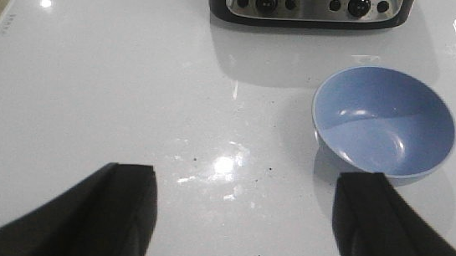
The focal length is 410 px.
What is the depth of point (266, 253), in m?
0.36
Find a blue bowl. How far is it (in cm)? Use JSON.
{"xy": [378, 118], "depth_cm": 44.7}
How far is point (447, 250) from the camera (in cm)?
8.1
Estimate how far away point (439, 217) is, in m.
0.39
